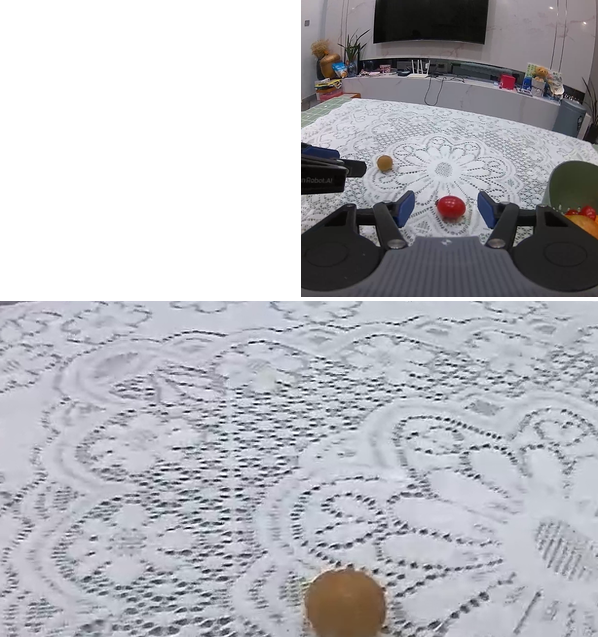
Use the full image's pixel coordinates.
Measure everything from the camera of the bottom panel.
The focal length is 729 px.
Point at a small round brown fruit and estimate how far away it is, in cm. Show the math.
Pixel: (345, 610)
Opposite edges: (305, 616), (385, 601)
Apparent size = sqrt((385 - 305)**2 + (616 - 601)**2) = 81 px
Physical size ~ 2.8 cm
Depth = focal length * physical size / apparent size = 729 * 2.8 / 81 = 25.2 cm
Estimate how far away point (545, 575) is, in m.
0.277
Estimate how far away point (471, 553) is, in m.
0.286
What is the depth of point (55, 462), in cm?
32.7
